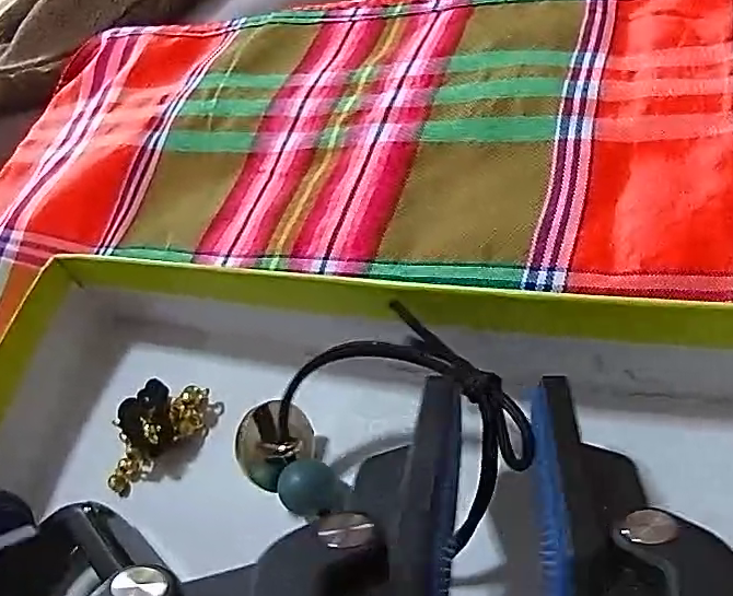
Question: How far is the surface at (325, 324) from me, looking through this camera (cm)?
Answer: 15.4 cm.

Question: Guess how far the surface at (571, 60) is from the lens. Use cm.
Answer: 19.3 cm.

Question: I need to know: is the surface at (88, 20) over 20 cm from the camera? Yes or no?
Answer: Yes.

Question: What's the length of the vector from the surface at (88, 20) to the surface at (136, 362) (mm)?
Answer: 324 mm.

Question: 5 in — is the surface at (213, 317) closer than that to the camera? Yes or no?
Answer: No.

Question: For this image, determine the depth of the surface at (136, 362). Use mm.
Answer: 195 mm.

